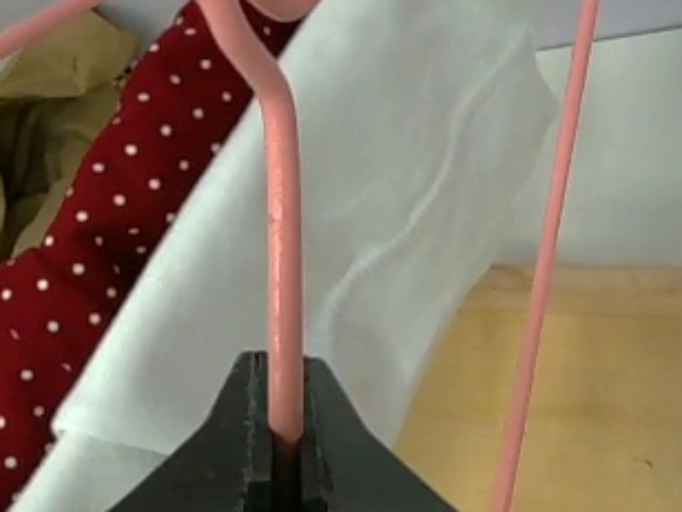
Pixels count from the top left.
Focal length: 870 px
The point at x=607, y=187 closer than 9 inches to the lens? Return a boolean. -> false
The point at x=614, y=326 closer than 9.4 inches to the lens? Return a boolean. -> false
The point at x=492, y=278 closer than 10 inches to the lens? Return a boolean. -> false
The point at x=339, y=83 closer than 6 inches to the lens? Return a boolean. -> false
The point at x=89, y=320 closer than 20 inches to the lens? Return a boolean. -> true
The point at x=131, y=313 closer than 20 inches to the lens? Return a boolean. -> true
